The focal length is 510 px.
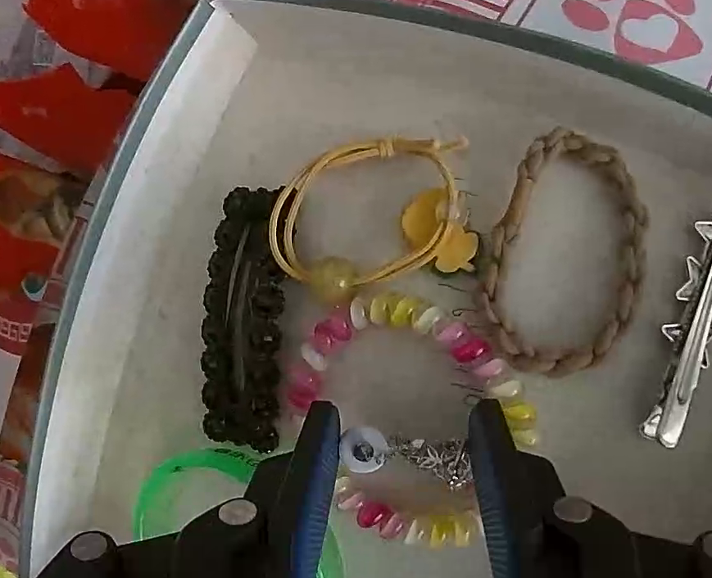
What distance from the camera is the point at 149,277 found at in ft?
0.578

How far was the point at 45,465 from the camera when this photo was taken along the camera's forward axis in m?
0.158

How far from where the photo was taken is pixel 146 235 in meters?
0.169

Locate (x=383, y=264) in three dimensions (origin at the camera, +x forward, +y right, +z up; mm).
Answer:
(139, 7, 7)

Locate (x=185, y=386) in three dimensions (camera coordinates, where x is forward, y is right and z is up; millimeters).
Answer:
(166, -59, -33)

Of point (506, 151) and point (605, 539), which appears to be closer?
point (605, 539)

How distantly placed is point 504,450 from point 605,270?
0.192ft

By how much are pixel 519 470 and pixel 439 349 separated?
51mm

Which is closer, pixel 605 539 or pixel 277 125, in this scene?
pixel 605 539

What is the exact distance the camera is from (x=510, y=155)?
0.429 ft

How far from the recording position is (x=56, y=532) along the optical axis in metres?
0.169

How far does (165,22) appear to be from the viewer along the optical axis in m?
0.372

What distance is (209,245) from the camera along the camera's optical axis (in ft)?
0.554

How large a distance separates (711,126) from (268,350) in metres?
0.134

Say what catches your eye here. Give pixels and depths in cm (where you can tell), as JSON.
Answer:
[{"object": "braided beige band", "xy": [567, 255]}, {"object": "pink-yellow bead bracelet", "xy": [414, 338]}, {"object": "silver clip", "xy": [698, 329], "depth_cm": 10.4}, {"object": "yellow hair tie", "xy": [365, 206]}, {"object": "black hair clip", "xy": [242, 329], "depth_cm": 14.9}]

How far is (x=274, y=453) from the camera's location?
5.82 inches

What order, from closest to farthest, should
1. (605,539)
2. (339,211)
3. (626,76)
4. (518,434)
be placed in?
(605,539) → (626,76) → (518,434) → (339,211)
